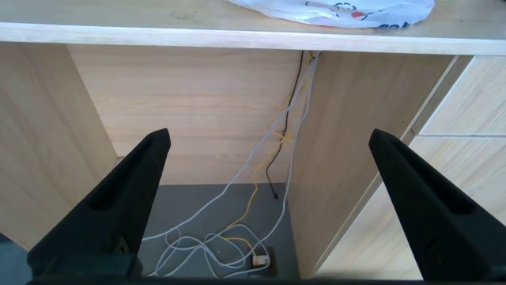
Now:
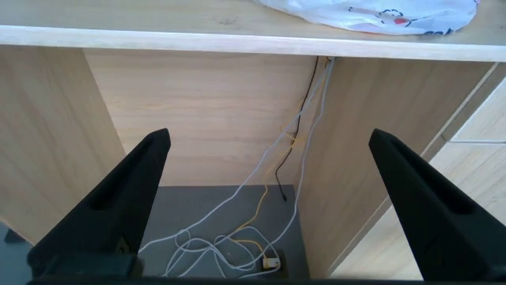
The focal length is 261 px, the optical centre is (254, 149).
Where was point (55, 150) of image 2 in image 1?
[39, 147]
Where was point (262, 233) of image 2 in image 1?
[252, 230]
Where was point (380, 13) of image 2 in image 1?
[335, 6]
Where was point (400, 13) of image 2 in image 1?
[353, 7]
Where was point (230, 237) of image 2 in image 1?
[220, 235]
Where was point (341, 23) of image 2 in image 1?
[298, 17]
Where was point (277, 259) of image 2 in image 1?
[266, 256]
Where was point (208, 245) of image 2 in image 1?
[198, 242]
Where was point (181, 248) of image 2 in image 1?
[171, 246]
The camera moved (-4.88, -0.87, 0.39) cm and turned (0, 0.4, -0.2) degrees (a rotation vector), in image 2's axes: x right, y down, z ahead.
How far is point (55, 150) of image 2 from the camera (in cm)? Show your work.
Same point in image 1: (39, 147)
Lens distortion: small
With the camera's turn undone = (39, 147) rotated by (0, -0.4, 0.2) degrees = (36, 146)
Parallax in x = 36 - 55 = -19 px
Pixels from centre = 36 - 254 = -218 px
Depth = (focal length · move right - pixels from centre · move ahead) / parallax = (261 · (-4.88) - (-218) · 0.39) / (-19) = (-1273.68 - (-85.02)) / (-19) = -1188.66 / (-19) = 62.6 cm
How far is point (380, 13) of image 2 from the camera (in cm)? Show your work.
Same point in image 1: (335, 6)
Lens distortion: small
With the camera's turn undone = (335, 6) rotated by (0, -0.4, 0.2) degrees = (334, 7)
Parallax in x = 334 - 380 = -46 px
Pixels from centre = 334 - 254 = 80 px
Depth = (focal length · move right - pixels from centre · move ahead) / parallax = (261 · (-4.88) - 80 · 0.39) / (-46) = (-1273.68 - 31.2) / (-46) = -1304.88 / (-46) = 28.4 cm
